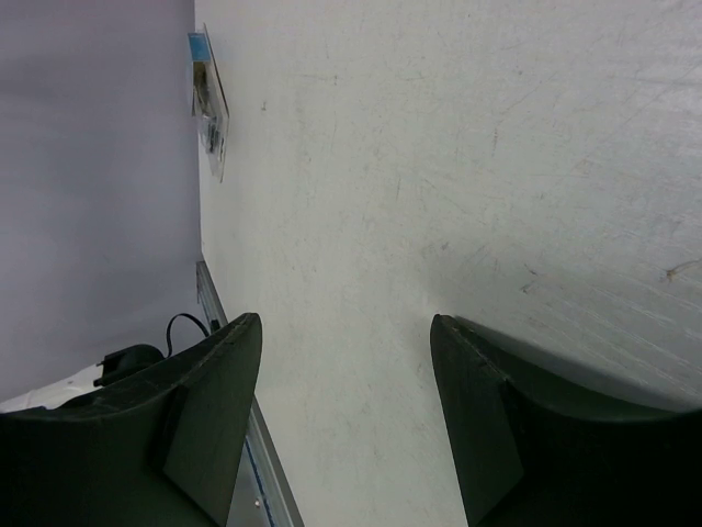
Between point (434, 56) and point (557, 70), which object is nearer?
point (557, 70)

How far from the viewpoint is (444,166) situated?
0.143 meters

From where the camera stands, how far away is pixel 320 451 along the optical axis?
0.275 metres

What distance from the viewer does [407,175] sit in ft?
0.536

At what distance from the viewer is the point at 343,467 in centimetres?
24.1

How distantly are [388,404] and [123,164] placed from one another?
2.217ft

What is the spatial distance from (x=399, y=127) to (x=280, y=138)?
0.506 ft

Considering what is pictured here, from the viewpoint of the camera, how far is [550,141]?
10.6 centimetres

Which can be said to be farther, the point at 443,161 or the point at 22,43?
the point at 22,43

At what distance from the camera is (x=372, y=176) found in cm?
18.7

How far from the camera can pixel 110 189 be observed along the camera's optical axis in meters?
0.705

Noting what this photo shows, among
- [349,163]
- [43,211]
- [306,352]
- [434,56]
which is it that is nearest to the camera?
[434,56]

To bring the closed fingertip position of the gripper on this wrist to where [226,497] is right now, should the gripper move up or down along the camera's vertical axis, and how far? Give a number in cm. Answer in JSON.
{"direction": "down", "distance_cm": 4.2}

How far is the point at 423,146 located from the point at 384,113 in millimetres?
32

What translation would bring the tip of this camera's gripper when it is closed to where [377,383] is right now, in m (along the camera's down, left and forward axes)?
(0.037, -0.016, 0.048)

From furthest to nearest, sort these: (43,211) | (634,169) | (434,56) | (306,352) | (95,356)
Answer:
(95,356), (43,211), (306,352), (434,56), (634,169)

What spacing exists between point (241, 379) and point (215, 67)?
1.570ft

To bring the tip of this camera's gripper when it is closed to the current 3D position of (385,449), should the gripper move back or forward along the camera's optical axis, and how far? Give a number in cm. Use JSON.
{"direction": "forward", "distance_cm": 4.6}

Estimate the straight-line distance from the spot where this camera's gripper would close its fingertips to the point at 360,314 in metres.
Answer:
0.060

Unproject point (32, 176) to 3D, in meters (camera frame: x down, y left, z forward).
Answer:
(-0.131, 0.483, 0.651)

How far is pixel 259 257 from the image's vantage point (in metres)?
0.383

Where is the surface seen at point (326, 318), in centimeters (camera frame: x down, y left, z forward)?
(3.3, 1.3, 24.8)

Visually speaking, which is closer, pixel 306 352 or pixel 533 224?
pixel 533 224

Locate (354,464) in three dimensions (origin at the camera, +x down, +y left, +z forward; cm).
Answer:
(10.8, -0.3, 22.8)

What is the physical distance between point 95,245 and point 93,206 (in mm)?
67

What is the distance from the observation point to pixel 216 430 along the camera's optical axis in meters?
0.102

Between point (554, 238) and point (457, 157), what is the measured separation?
44 millimetres
